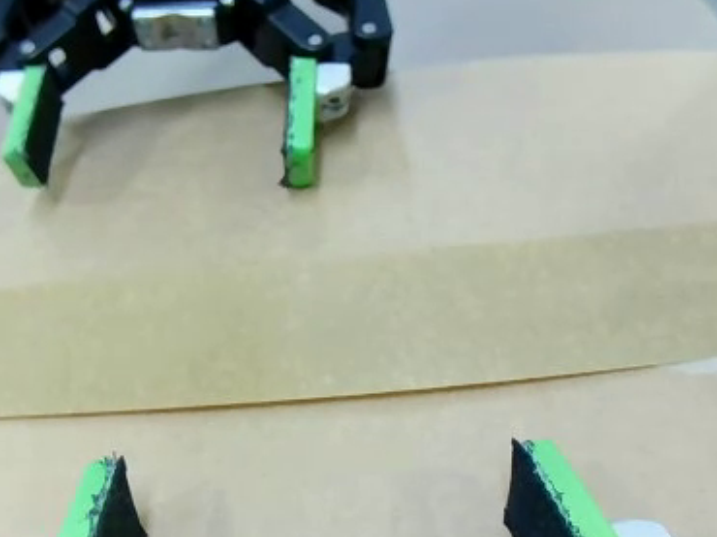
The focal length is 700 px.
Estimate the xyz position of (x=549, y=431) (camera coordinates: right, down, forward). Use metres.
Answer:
(0.042, 0.035, 0.148)

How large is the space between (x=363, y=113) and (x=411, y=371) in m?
0.115

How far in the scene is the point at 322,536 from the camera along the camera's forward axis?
5.30 inches

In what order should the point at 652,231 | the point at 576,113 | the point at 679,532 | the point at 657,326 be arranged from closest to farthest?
the point at 679,532 < the point at 657,326 < the point at 652,231 < the point at 576,113

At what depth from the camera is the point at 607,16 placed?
500 mm

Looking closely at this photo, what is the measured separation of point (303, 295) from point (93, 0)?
0.133 m

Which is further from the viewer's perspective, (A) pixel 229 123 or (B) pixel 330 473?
(A) pixel 229 123

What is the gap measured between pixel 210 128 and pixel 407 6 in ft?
1.089

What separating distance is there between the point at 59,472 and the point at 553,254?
0.456ft

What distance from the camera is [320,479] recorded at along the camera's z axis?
0.144 m

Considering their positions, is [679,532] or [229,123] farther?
[229,123]

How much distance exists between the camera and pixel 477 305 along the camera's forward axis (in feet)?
0.584

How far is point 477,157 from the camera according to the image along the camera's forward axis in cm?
21.3

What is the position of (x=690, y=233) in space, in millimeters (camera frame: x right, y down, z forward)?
(95, -11, 187)

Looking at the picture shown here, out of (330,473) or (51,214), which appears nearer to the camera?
(330,473)

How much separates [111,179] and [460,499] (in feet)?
0.528

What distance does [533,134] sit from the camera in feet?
0.720

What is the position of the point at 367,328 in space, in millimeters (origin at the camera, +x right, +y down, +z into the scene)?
(2, 15, 173)

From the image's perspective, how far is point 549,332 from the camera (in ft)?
0.555

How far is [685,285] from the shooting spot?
174 millimetres

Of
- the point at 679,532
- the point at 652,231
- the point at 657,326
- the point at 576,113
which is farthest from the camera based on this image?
the point at 576,113

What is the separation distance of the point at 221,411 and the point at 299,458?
2.3 centimetres

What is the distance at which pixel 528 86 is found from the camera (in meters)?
0.252
